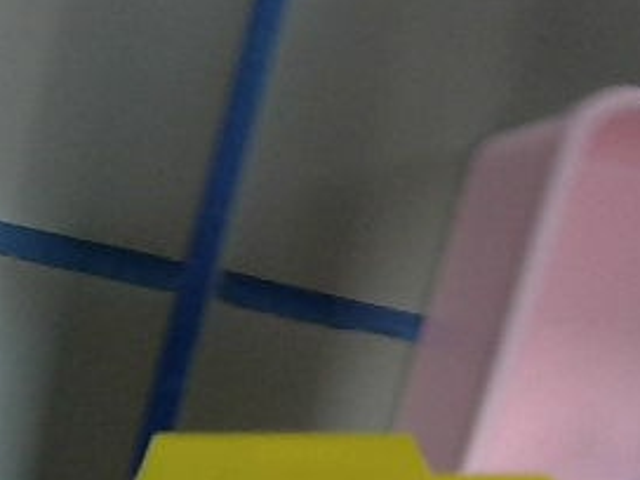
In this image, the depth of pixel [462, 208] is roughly 0.34 m.
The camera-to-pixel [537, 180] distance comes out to 0.25 m.
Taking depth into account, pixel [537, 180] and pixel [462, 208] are 0.09 m apart.
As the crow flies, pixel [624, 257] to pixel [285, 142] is 0.11 m.
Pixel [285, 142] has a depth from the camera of 0.33 m.
